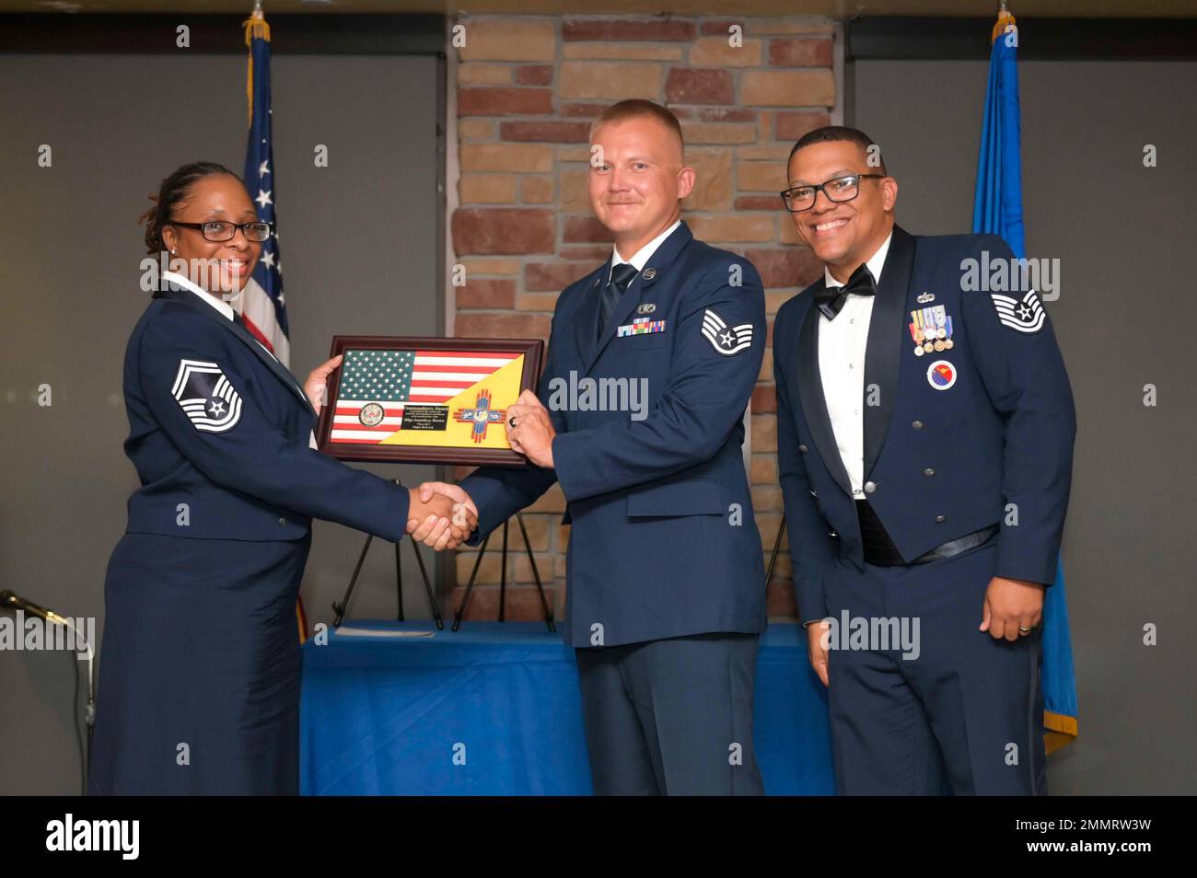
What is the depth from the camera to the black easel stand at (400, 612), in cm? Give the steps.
Edge pixels: (332, 623), (444, 623)
Physical span across the view ~ 32.3 cm
Apparent span = 444 - 332 = 112 px
Focal length ~ 1130 px
Distance = focal length * physical span / apparent span = 1130 * 32.3 / 112 = 325.9 cm
